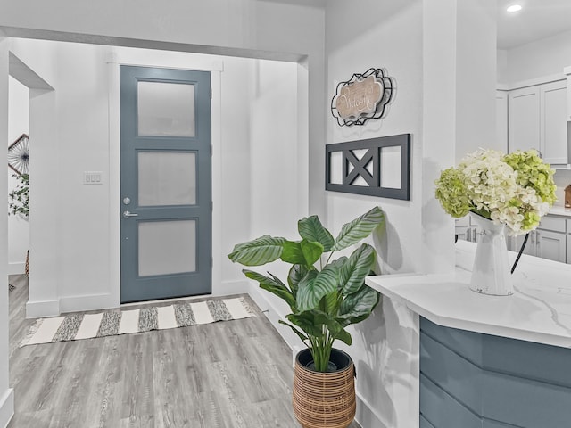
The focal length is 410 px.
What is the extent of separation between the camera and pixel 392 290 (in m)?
1.53

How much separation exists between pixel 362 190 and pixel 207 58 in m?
2.85

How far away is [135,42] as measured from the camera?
2.26 m

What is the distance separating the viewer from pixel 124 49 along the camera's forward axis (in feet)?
13.2

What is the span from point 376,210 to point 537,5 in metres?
2.73

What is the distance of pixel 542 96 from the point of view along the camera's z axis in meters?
4.10

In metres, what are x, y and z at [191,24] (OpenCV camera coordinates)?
(-0.52, -1.05, 2.29)

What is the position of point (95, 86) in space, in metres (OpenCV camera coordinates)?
(-1.82, -1.22, 3.94)

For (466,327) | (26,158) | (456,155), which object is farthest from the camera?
(26,158)

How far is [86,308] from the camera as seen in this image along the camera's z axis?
3.98 m

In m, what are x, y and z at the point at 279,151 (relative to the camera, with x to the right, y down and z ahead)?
(-0.05, -0.53, 3.46)

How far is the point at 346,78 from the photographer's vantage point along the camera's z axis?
2.36 meters

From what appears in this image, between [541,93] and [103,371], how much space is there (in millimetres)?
4605

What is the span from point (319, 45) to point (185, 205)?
2.39 m

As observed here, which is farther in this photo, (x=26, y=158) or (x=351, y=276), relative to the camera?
(x=26, y=158)

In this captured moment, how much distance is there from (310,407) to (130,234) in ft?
9.38

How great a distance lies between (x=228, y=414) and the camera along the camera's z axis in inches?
90.9

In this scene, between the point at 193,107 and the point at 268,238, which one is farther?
the point at 193,107

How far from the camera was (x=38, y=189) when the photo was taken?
12.2 ft

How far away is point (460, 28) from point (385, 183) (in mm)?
725

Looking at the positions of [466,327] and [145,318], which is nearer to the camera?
[466,327]

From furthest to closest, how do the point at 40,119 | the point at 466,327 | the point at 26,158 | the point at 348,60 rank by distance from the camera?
the point at 26,158, the point at 40,119, the point at 348,60, the point at 466,327

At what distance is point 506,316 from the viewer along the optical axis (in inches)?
48.3
